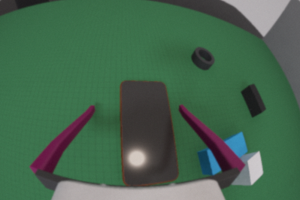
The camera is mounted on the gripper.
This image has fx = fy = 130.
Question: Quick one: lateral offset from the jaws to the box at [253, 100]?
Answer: Just about 23.8 cm to the right.

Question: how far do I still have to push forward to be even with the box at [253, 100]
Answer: That'd be 2.8 cm.

